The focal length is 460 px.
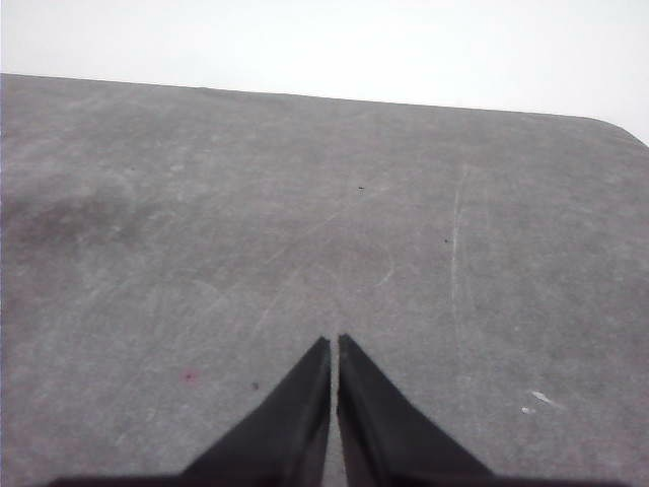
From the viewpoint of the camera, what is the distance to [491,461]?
22.3cm

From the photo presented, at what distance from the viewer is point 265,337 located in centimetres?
28.0

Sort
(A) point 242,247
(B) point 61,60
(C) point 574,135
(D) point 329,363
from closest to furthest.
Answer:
(D) point 329,363
(A) point 242,247
(C) point 574,135
(B) point 61,60

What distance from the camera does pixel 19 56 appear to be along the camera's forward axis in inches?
26.79

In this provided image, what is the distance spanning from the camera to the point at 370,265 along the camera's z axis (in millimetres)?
349

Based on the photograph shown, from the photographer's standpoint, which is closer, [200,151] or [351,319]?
[351,319]

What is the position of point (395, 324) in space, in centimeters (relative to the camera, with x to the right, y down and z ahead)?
(4.1, 5.3, 29.7)

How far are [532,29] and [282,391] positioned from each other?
68.4cm

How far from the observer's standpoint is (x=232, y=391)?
24.6 centimetres

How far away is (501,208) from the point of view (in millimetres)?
439

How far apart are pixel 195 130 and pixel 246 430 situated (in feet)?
1.73

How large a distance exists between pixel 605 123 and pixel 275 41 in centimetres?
49.9

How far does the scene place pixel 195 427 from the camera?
8.93 inches

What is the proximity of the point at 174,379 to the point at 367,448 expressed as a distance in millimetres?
200

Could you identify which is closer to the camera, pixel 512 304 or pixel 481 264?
pixel 512 304

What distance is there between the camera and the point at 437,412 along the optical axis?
24.4 cm

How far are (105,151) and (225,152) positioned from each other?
0.401ft

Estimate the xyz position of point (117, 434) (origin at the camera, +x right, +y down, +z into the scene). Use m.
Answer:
(-0.104, 0.092, 0.221)

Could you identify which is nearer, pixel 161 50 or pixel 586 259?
pixel 586 259

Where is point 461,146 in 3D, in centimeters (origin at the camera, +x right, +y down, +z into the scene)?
(15.9, -11.8, 56.8)

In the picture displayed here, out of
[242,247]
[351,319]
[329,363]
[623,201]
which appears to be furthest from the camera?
[623,201]

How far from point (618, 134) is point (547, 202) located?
28.9 cm

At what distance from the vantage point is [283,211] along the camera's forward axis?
1.333 feet
